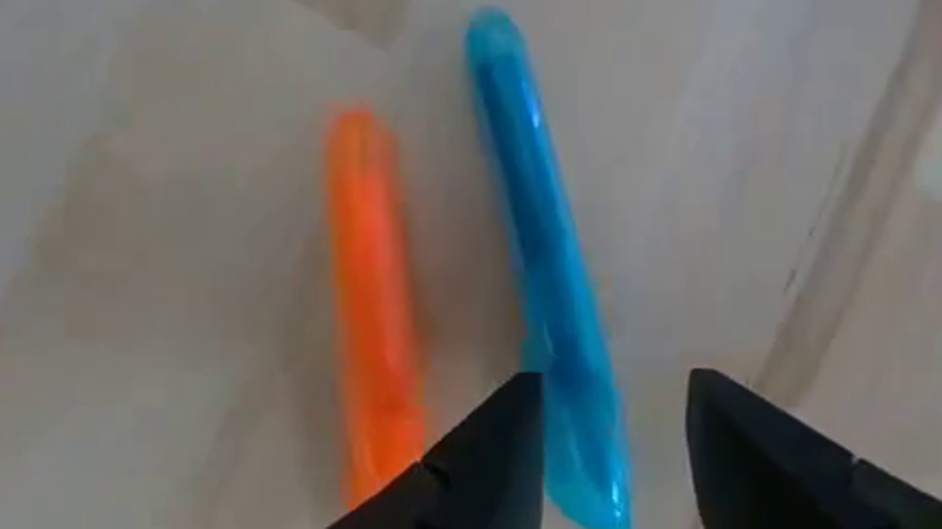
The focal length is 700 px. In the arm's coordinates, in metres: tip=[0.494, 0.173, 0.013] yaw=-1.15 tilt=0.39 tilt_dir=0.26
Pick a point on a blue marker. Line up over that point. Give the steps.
Blue marker: pixel (544, 268)
Where the gripper would land: (618, 392)
Offset right in the picture ≈ -0.013 m
Offset up in the picture ≈ 0.021 m
Picture right, in the arm's axes = (cos(yaw), sin(yaw)) = (cos(-1.15), sin(-1.15)) = (0.408, -0.913)
Picture up, in the arm's axes = (-sin(yaw), cos(yaw)) = (0.913, 0.408)
Move = offset right × picture right + offset up × picture up = -0.013 × (0.408, -0.913) + 0.021 × (0.913, 0.408) = (0.014, 0.020) m
New position = tip + move = (0.494, 0.173) + (0.014, 0.020) = (0.508, 0.193) m
Length of the move = √(0.014² + 0.020²) = 0.024 m
Lined up before the move (within 0.02 m)? 0.024 ≥ 0.02, so no
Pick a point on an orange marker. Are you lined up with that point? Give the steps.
Orange marker: pixel (367, 300)
Where the gripper would land: (618, 392)
Offset right in the picture ≈ -0.041 m
Offset up in the picture ≈ 0.015 m
Picture right, in the arm's axes = (cos(yaw), sin(yaw)) = (cos(-1.15), sin(-1.15)) = (0.408, -0.913)
Picture up, in the arm's axes = (-sin(yaw), cos(yaw)) = (0.913, 0.408)
Move = offset right × picture right + offset up × picture up = -0.041 × (0.408, -0.913) + 0.015 × (0.913, 0.408) = (-0.003, 0.044) m
New position = tip + move = (0.494, 0.173) + (-0.003, 0.044) = (0.491, 0.217) m
Length of the move = √((-0.003)² + 0.044²) = 0.044 m
Lined up (within 0.02 m)? 0.044 ≥ 0.02, so no
